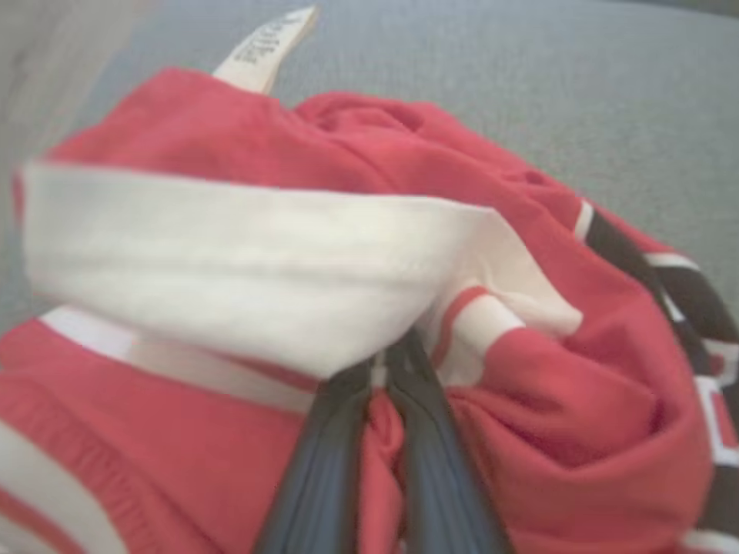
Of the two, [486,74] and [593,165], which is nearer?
[593,165]

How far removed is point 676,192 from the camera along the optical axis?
144 millimetres

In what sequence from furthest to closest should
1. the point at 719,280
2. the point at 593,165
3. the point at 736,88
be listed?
the point at 736,88, the point at 593,165, the point at 719,280

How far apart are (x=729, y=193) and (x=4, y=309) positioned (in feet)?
0.948

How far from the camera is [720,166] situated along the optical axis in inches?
5.90

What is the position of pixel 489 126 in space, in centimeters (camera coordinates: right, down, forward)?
(5.1, -6.4, 16.0)

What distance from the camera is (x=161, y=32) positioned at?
0.203m

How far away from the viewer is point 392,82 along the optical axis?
174 mm

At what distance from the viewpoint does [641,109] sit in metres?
0.165

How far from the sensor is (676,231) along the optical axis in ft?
0.446

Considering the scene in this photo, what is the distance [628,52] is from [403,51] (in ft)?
0.372

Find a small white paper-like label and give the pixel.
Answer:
(266,42)

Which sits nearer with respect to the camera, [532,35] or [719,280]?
[719,280]

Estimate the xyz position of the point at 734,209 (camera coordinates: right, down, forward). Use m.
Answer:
(0.143, -0.027, 0.140)

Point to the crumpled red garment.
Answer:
[347,145]

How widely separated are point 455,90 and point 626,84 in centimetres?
8.2

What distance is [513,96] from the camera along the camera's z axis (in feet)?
0.554

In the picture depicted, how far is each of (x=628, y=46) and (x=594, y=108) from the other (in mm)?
58

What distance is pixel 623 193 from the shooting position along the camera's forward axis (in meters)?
0.144
